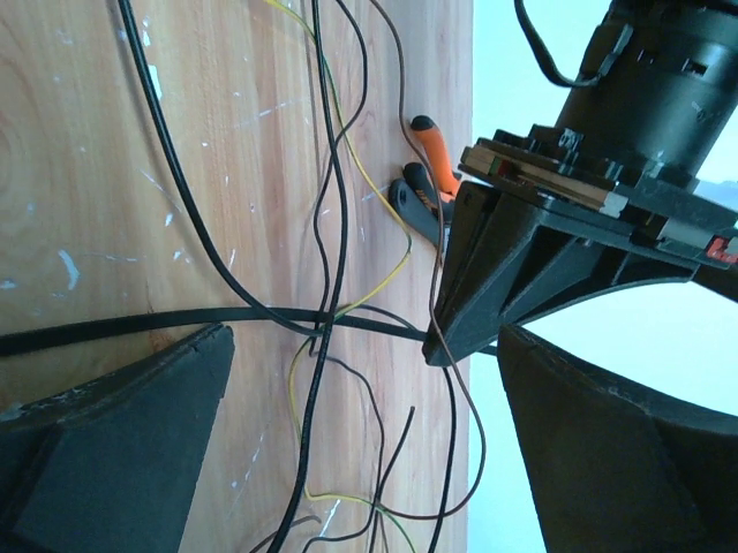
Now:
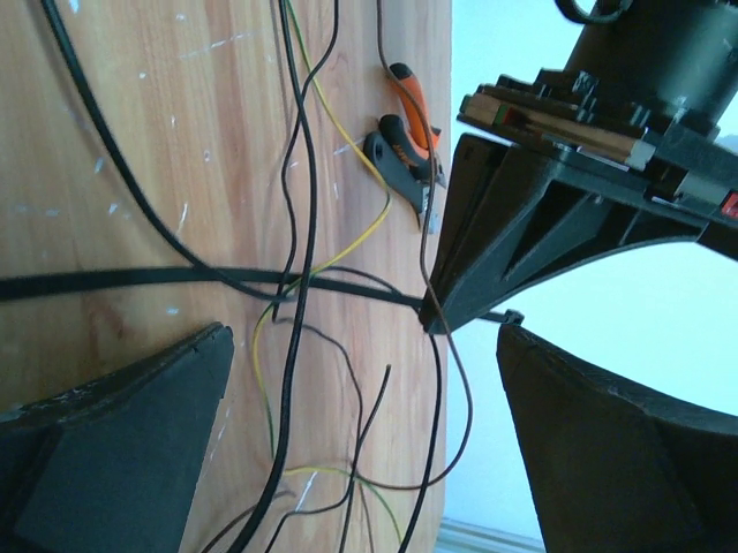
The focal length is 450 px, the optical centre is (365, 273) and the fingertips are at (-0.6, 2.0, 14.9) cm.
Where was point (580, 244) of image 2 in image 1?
[575, 284]
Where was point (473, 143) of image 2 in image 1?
[471, 190]
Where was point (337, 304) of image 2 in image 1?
[362, 340]
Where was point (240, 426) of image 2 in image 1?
[272, 451]
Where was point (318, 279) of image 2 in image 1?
[346, 316]
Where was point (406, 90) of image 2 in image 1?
[428, 139]
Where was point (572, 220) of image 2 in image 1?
[563, 261]
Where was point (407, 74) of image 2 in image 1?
[429, 125]
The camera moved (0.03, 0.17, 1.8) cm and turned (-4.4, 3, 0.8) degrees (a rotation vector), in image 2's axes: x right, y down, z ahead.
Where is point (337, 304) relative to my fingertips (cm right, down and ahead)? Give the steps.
Same point in image 1: (362, 340)
Lens distortion: small
Without the rotation = (362, 340) rotated by (4.4, -3, -0.8) degrees = (339, 305)
Shift in x = 339 - 337 = 2 px, too small to triangulate
Estimated depth: about 25.1 cm
Right of the camera = (x - centre x) * depth / focal length = (337 - 365) * 25.1 / 450 = -1.6 cm
Down from the camera = (y - centre y) * depth / focal length = (304 - 273) * 25.1 / 450 = 1.7 cm
Offset = (right, down, depth) - fingertips = (-1.6, 1.7, 25.1) - (-0.6, 2.0, 14.9) = (-1.0, -0.3, 10.2) cm
Between the fingers? no
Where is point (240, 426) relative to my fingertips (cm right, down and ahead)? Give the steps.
Same point in image 1: (272, 451)
Lens distortion: small
Without the rotation = (272, 451) rotated by (4.4, -3, -0.8) degrees = (252, 415)
Shift in x = 252 - 240 = 12 px
Pixels from centre = 252 - 365 = -113 px
Depth = (focal length * move right - pixels from centre * move ahead) / shift = (450 * 0.03 - (-113) * 1.8) / 12 = (13.5 - (-203.4)) / 12 = 216.9 / 12 = 18.1 cm
Right of the camera = (x - centre x) * depth / focal length = (240 - 365) * 18.1 / 450 = -5.0 cm
Down from the camera = (y - centre y) * depth / focal length = (426 - 273) * 18.1 / 450 = 6.2 cm
Offset = (right, down, depth) - fingertips = (-5.0, 6.2, 18.1) - (-0.6, 2.0, 14.9) = (-4.4, 4.2, 3.2) cm
Between the fingers? no
